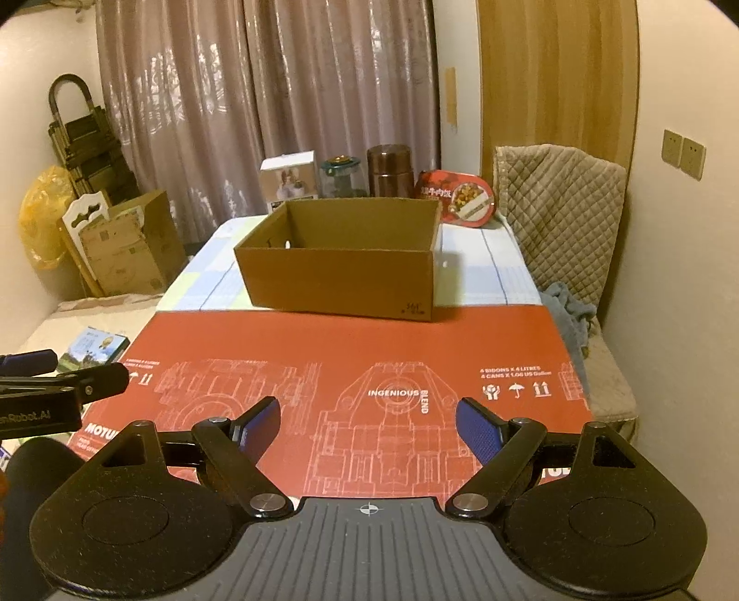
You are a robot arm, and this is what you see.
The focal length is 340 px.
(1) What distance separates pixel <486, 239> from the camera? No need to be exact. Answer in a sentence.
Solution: Relative to the camera, pixel <486, 239> sits at a depth of 75 cm.
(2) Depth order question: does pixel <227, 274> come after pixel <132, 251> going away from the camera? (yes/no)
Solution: no
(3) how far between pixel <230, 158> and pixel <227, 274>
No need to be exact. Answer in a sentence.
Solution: The distance of pixel <230, 158> from pixel <227, 274> is about 124 cm.
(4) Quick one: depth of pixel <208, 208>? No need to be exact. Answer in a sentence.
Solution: Seen from the camera, pixel <208, 208> lies at a depth of 181 cm.
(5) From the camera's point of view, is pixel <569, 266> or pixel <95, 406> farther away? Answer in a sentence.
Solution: Given pixel <95, 406> and pixel <569, 266>, the farther one from the lens is pixel <569, 266>.
